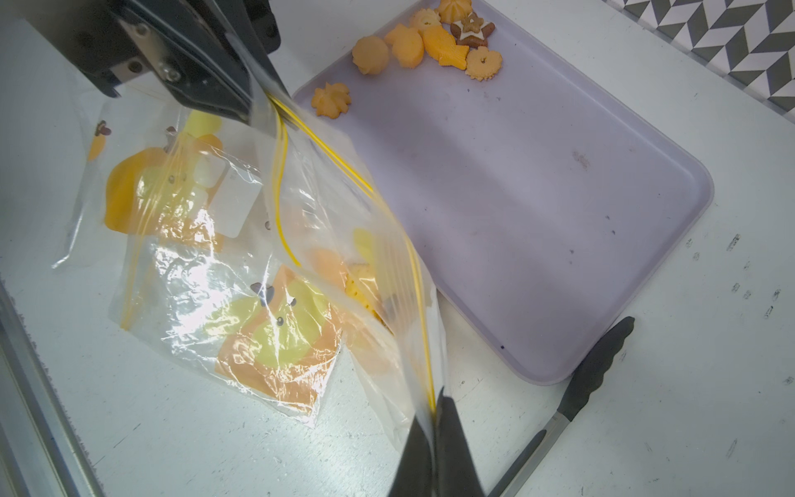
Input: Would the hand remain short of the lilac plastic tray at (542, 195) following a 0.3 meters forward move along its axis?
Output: no
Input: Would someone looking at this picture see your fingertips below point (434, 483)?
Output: No.
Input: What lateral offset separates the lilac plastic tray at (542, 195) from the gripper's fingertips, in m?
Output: 0.135 meters to the right, roughly.
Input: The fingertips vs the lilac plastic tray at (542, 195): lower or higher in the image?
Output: The fingertips are lower in the image.
